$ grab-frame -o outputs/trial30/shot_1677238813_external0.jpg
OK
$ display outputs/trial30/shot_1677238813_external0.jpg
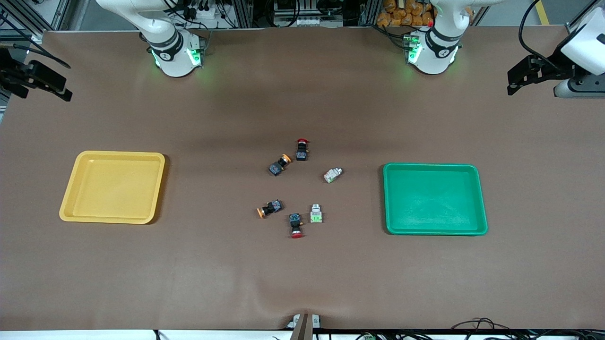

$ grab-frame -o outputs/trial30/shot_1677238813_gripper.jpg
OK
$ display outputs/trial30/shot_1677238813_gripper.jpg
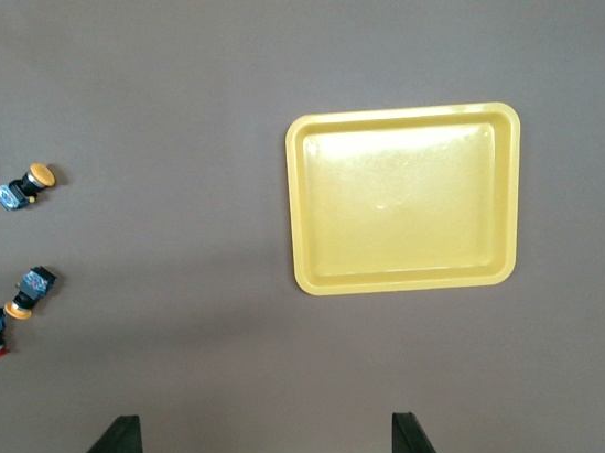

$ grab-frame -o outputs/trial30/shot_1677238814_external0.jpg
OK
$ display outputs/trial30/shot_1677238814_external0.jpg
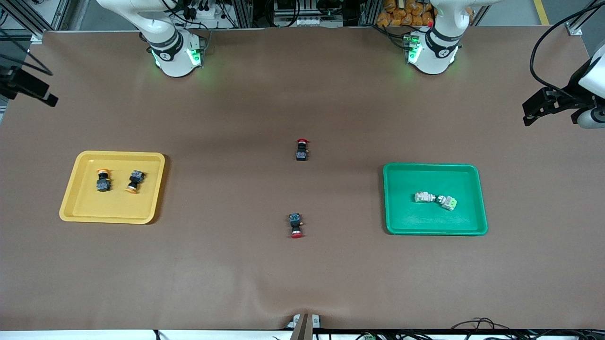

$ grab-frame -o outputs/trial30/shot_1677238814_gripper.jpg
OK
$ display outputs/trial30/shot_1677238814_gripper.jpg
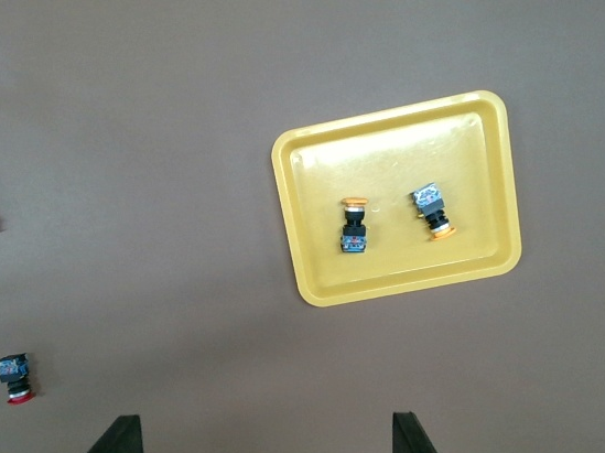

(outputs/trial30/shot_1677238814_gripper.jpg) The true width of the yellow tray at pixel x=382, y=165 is 0.334 meters.
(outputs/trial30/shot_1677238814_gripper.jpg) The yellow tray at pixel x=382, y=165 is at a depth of 0.634 meters.
